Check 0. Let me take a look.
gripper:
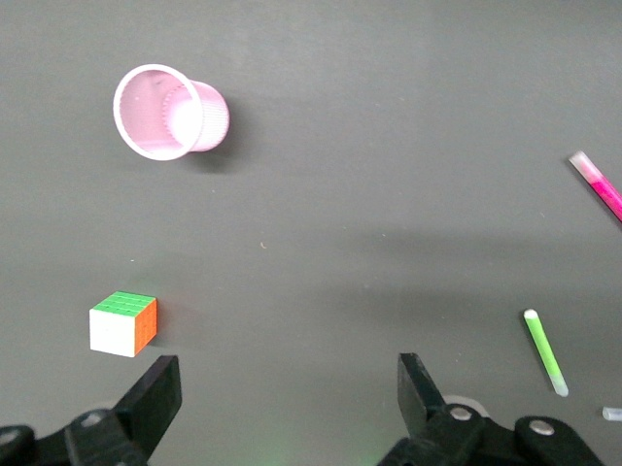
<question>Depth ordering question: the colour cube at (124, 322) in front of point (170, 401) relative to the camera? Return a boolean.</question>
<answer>False</answer>
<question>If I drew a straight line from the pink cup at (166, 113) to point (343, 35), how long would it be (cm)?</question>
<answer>Approx. 21.8 cm.</answer>
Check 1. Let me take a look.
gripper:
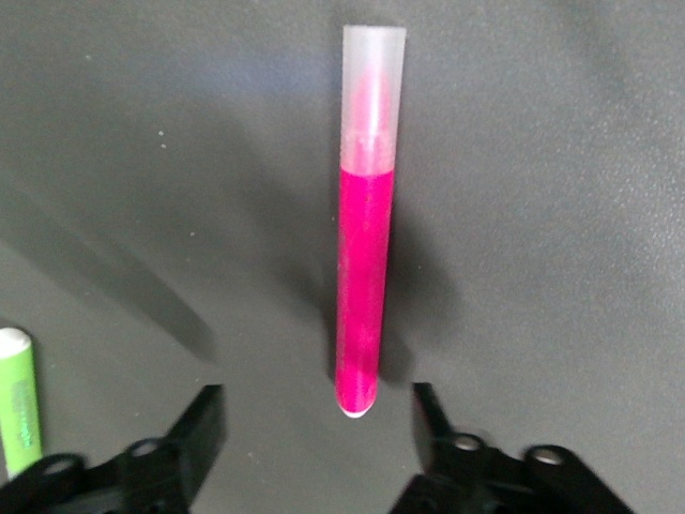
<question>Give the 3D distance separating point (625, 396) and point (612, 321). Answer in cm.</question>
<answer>Approx. 3.4 cm.</answer>
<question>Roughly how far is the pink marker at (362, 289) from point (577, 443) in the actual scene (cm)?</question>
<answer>Approx. 11.0 cm.</answer>
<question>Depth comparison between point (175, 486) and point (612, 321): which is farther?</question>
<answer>Point (612, 321).</answer>
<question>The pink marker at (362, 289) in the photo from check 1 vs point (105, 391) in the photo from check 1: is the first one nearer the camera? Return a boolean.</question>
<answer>True</answer>
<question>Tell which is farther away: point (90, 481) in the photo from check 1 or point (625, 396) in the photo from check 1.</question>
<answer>Point (625, 396) in the photo from check 1.</answer>
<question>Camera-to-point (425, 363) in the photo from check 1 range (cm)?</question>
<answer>Approx. 15.2 cm.</answer>
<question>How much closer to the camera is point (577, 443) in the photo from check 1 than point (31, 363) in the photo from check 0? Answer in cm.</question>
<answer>41.7 cm.</answer>
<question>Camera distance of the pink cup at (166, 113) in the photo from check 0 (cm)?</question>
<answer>Approx. 43.1 cm.</answer>
